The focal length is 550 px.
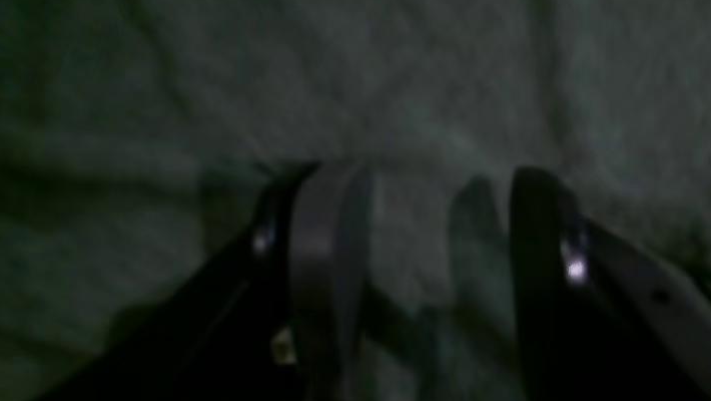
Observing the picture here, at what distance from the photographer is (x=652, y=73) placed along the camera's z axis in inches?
5.02

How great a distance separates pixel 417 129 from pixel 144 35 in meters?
0.07

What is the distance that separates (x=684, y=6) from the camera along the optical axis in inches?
4.99

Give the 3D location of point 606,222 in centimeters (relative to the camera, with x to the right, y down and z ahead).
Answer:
(6.2, 0.5, 12.8)

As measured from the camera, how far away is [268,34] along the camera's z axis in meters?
0.15

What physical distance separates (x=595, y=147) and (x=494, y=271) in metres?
0.04

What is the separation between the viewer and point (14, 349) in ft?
0.46

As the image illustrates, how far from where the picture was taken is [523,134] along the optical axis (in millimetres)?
133

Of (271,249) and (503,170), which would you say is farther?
(503,170)

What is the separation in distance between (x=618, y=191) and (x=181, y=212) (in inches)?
4.34

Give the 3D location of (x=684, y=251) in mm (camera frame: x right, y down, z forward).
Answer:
(80, 12, 124)

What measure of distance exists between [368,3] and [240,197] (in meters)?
0.06

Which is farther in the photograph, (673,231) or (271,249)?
(673,231)

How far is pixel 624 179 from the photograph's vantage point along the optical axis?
12.7cm

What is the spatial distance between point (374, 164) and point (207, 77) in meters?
0.05

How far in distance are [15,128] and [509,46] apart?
127mm

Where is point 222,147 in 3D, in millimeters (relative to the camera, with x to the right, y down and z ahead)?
(-33, -13, 147)

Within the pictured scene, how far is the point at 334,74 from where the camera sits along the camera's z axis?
143 mm

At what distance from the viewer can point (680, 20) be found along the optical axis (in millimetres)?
127

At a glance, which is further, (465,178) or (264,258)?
(465,178)

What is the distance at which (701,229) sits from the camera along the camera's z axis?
12.3 centimetres
